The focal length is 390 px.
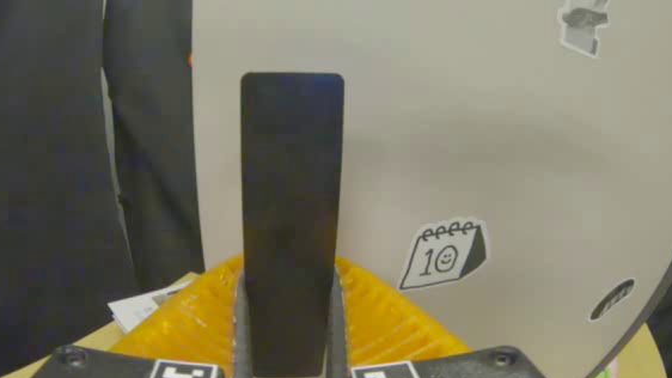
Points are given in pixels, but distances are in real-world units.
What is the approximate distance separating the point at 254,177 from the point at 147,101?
3.438 feet

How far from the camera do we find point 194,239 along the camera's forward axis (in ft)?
3.62

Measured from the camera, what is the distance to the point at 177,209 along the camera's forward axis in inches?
42.97

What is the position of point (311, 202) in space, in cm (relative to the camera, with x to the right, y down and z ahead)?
(-0.8, 0.5, 12.8)

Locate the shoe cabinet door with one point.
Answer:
(469, 71)

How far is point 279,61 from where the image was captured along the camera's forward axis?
0.14 meters

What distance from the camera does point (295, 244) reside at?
0.431 feet

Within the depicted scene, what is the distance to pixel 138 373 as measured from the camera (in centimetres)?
6.9

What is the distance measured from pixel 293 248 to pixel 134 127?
3.596ft

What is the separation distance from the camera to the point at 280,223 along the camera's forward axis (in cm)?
12.8

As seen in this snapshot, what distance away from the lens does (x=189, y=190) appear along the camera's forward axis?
3.473ft

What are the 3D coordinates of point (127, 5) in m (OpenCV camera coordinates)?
(-0.607, -0.598, 0.905)

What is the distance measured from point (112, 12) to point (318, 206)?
1194mm

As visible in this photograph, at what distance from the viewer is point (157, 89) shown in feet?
3.20

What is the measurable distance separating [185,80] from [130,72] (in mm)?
205
